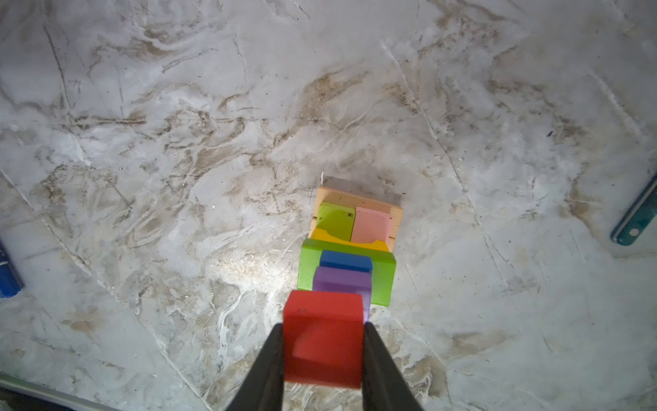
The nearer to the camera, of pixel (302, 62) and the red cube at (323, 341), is the red cube at (323, 341).
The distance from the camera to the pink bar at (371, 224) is 18.3 cm.
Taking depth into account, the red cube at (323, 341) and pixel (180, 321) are 24.2 cm apart.
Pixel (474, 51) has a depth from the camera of 18.2 cm.
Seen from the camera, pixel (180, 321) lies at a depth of 25.4 cm.
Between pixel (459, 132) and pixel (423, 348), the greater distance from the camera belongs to pixel (423, 348).
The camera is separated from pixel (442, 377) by 22.9 cm.
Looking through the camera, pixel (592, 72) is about 17.5 cm away.
